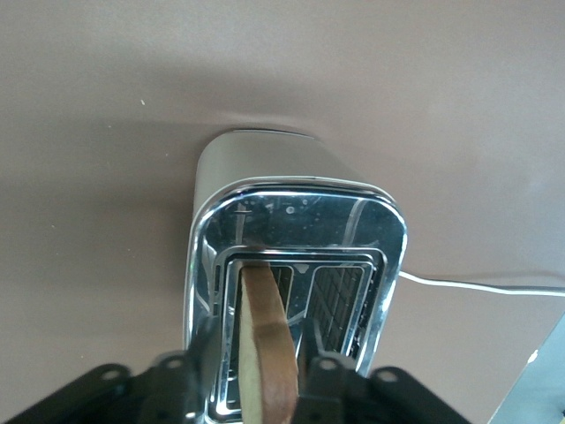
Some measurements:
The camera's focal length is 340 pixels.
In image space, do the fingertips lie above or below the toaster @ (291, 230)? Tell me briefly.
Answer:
In the frame, the fingertips are below the toaster @ (291, 230).
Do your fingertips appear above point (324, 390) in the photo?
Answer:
Yes.
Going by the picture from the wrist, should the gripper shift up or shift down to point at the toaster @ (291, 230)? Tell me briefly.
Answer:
Looks like up.
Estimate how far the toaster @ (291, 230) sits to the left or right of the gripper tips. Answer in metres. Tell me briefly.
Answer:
About 0.016 metres right.
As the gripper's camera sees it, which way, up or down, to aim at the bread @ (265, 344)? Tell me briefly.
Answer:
Down, as the camera sees it.
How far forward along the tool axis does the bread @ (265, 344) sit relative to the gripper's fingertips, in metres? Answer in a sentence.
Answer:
That'd be 0.013 metres.
